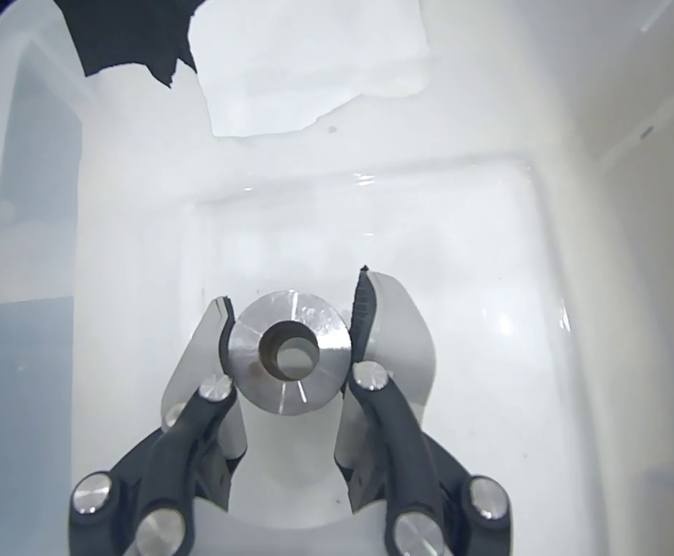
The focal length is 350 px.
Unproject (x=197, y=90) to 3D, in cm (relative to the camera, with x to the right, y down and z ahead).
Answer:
(-4.7, -6.3, 11.2)

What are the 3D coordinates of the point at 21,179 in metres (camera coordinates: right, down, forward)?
(-0.081, -0.026, 0.078)

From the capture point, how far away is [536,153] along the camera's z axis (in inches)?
6.62

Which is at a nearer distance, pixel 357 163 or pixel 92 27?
pixel 92 27

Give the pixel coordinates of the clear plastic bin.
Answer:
(573, 222)

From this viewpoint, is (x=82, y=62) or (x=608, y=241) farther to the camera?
(x=608, y=241)

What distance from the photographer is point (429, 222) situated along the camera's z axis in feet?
0.55

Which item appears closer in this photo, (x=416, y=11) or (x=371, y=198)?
(x=416, y=11)

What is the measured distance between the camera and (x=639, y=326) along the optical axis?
12.3 cm

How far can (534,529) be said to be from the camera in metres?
0.14

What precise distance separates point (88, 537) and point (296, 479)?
9.9cm

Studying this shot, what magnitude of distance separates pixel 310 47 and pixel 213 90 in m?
0.04

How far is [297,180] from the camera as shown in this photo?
172 mm

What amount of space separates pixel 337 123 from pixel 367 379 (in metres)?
0.10

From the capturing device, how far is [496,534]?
0.206 ft

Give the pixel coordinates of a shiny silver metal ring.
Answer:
[319, 338]

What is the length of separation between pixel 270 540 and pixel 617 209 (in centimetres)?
15.2

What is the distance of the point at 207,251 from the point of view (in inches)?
6.51

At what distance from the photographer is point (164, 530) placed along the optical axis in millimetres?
51
